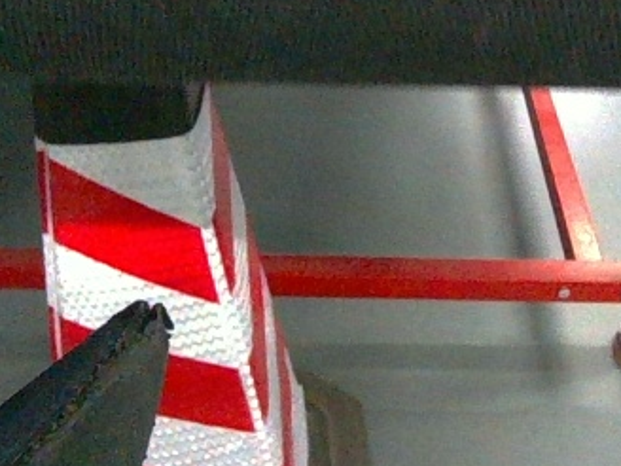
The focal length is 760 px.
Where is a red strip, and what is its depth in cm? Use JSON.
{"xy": [110, 228], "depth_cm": 53.4}
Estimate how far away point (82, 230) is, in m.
0.532
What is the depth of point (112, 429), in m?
0.086
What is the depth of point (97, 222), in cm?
53.1
